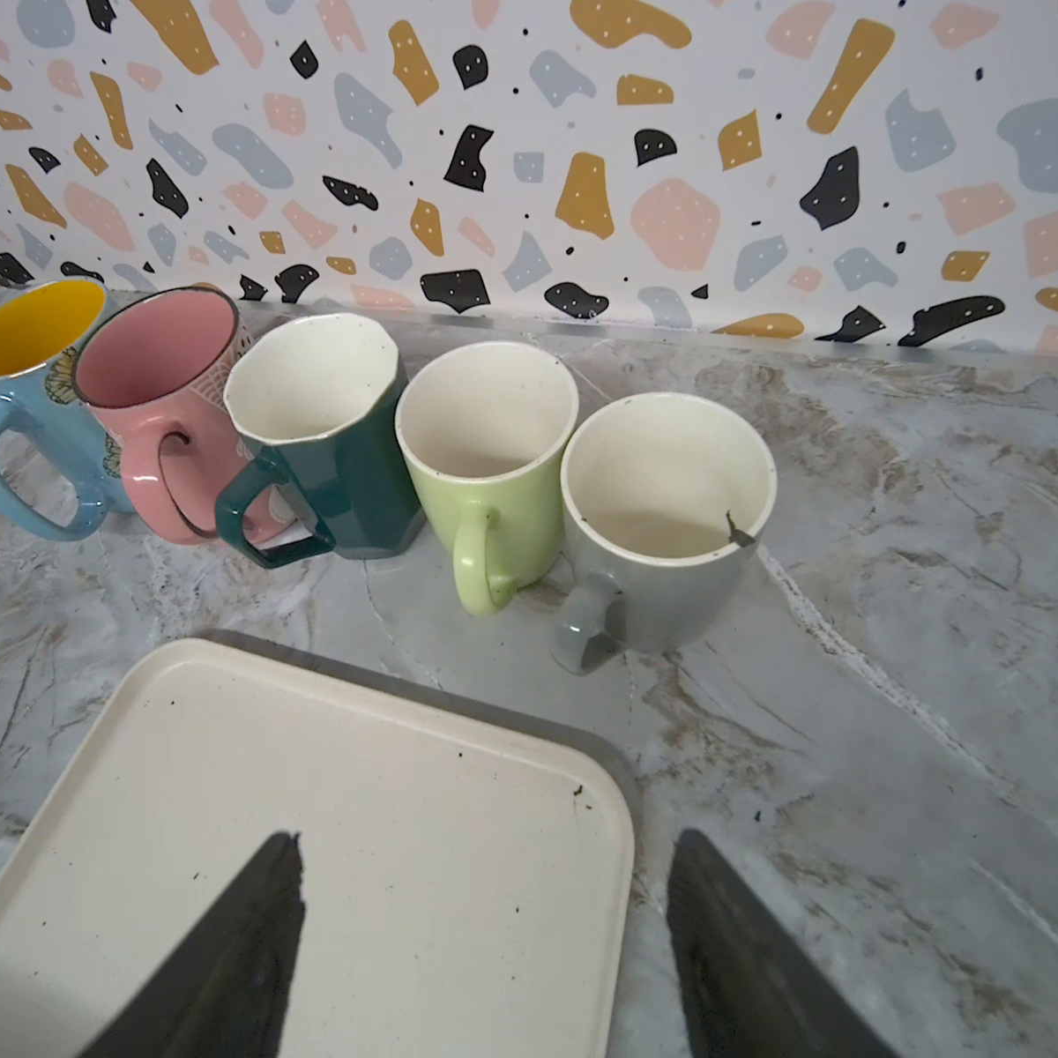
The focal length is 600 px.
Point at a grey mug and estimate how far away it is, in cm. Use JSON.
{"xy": [666, 460], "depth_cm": 26.7}
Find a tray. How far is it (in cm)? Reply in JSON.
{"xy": [465, 828], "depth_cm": 26.3}
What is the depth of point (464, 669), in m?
0.307
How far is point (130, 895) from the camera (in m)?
0.267
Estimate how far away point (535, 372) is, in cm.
28.1
